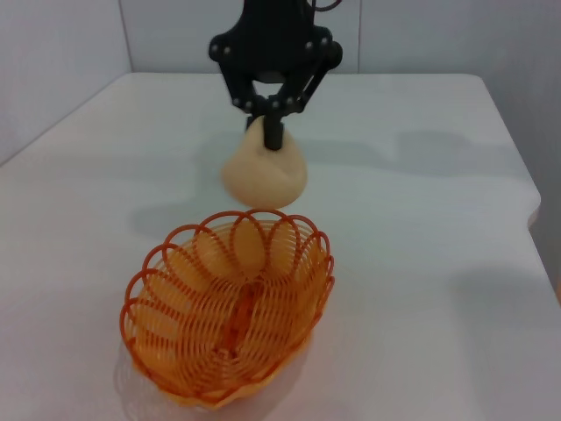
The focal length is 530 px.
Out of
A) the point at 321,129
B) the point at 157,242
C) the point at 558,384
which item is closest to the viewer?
the point at 558,384

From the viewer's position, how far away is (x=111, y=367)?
39.3 cm

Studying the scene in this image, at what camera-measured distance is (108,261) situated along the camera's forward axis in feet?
1.611

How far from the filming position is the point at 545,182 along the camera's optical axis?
88.8cm

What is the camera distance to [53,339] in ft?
1.365

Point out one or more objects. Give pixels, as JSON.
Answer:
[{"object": "pastry", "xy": [264, 174]}]

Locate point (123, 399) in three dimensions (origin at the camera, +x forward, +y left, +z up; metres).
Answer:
(0.370, 0.104, -0.128)

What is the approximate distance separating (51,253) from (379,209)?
0.322 metres

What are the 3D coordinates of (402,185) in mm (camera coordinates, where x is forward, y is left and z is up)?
(584, -140, 30)

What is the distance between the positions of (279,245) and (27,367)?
213mm

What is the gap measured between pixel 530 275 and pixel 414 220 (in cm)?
11.6

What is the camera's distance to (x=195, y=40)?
0.900 m

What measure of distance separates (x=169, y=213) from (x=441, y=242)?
10.66 inches

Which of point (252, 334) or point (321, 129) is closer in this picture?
point (252, 334)

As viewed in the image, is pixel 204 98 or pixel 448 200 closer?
pixel 448 200

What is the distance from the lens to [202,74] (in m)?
0.928

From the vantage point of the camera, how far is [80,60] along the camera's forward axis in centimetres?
78.9

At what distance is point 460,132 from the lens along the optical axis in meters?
0.692
